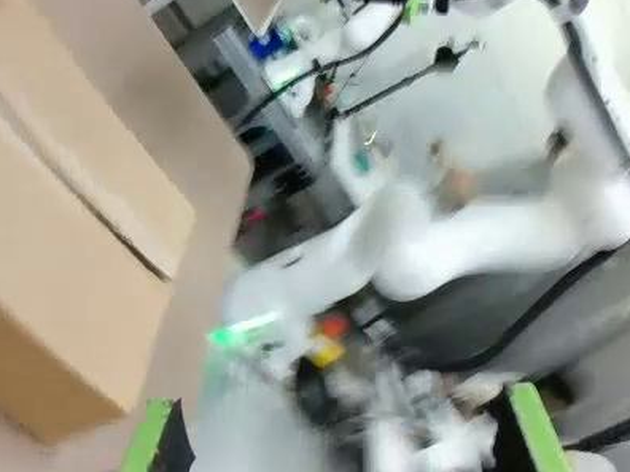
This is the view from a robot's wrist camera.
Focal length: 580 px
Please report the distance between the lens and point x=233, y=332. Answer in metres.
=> 0.95 m
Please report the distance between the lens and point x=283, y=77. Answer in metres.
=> 1.86 m
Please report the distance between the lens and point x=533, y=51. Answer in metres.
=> 3.17 m
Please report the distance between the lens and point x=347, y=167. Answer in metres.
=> 2.04 m
